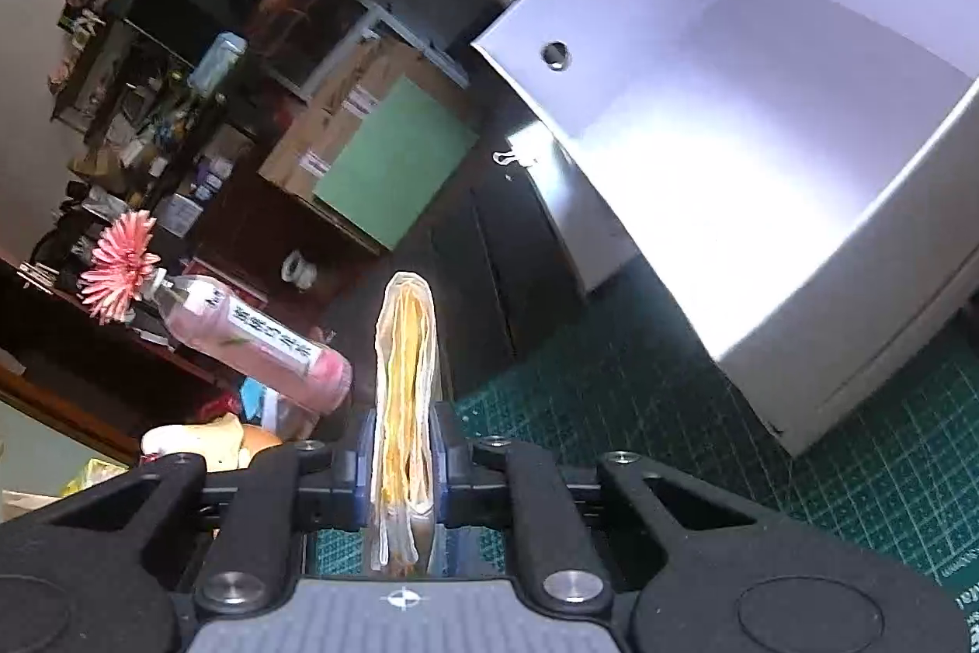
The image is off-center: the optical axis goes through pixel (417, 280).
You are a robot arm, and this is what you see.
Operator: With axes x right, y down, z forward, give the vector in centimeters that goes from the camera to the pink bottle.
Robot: [-17.1, 2.4, 45.8]
